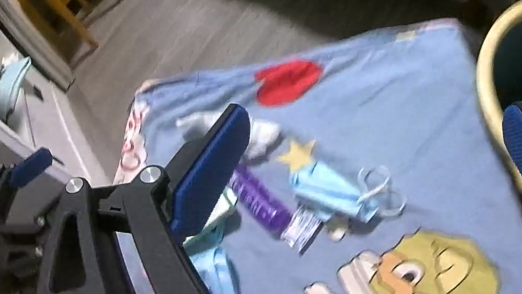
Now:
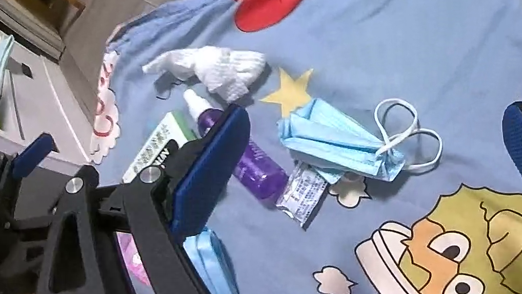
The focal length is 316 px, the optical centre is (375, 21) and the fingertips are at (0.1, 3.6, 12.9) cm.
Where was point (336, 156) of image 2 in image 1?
[329, 200]
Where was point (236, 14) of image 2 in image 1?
[258, 91]
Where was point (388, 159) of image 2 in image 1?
[366, 205]
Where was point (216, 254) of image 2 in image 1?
[229, 270]
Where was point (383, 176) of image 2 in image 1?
[361, 217]
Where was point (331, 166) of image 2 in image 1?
[325, 208]
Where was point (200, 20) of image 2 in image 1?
[227, 92]
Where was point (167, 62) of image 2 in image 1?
[199, 122]
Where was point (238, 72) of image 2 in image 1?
[259, 137]
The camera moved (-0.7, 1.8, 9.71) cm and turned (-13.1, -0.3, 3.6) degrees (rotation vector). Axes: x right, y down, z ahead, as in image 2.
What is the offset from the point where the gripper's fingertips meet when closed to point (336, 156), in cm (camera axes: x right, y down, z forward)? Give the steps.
Same point in image 1: (329, 200)
Lens distortion: too large to triangulate
Estimated depth ≈ 18.9 cm
Right of the camera ≈ -2.5 cm
Down from the camera ≈ 8.7 cm
From the fingertips = (right, down, depth) - fingertips = (-2.5, 8.7, 18.9) - (0.1, 3.6, 12.9) = (-2.6, 5.1, 6.0) cm
Between the fingers? no
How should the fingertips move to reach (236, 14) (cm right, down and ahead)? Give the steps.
Same point in image 1: (258, 91)
Lens distortion: small
With the camera's turn undone = (258, 91) rotated by (13.1, 0.3, -3.6) degrees = (265, 25)
Parallax in x = 265 - 236 = 29 px
Pixels from centre = 265 - 375 = -110 px
Depth = (focal length * move right - pixels from centre * move ahead) / parallax = (316 * (-0.7) - (-110) * 9.71) / 29 = (-221.2 - (-1068.1)) / 29 = 846.9 / 29 = 29.2 cm
Right of the camera ≈ -13.9 cm
Down from the camera ≈ -0.8 cm
From the fingertips = (right, down, depth) - fingertips = (-13.9, -0.8, 29.2) - (0.1, 3.6, 12.9) = (-14.0, -4.4, 16.3) cm
Between the fingers? no
